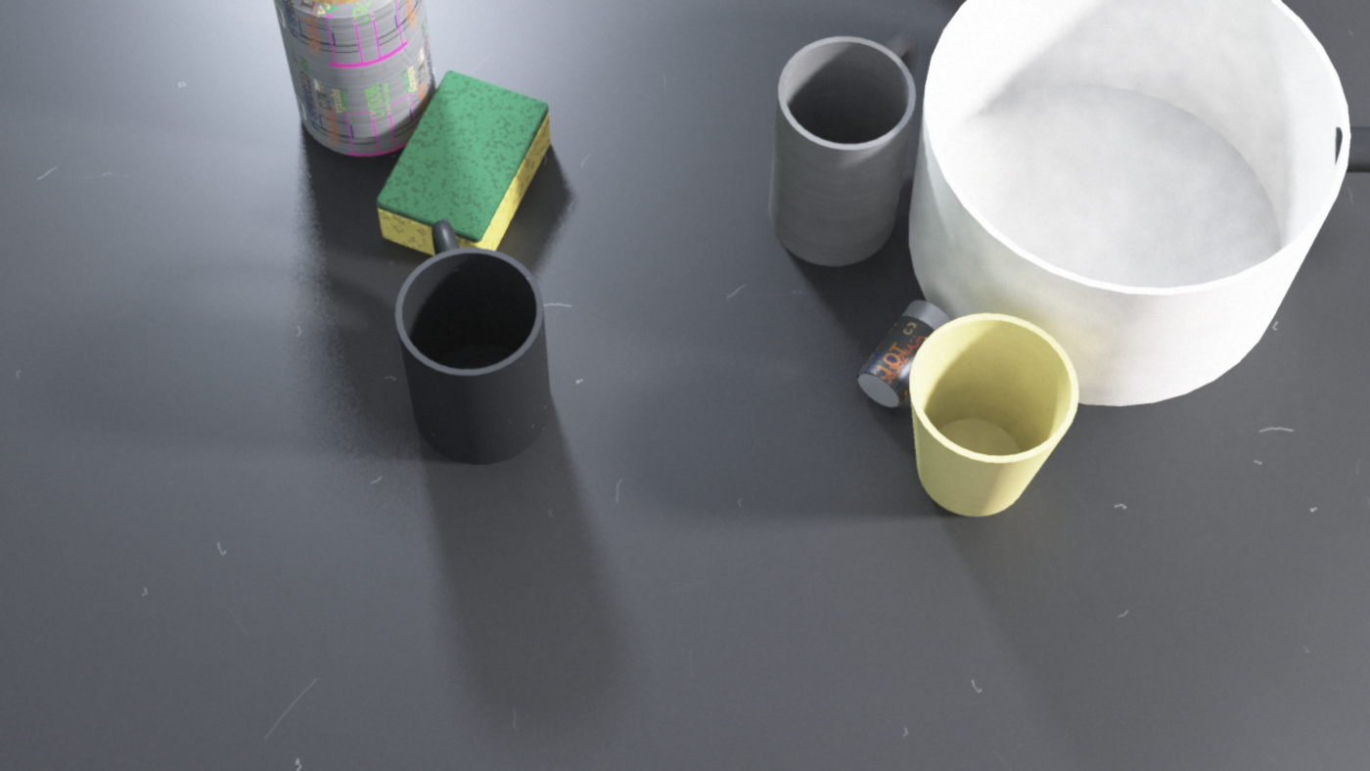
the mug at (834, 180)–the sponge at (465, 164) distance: 19.1cm
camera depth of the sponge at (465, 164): 119.5cm
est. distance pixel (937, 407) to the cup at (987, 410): 2.9cm
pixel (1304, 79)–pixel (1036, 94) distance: 15.4cm
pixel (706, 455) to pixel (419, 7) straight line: 26.1cm
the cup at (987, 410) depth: 115.8cm
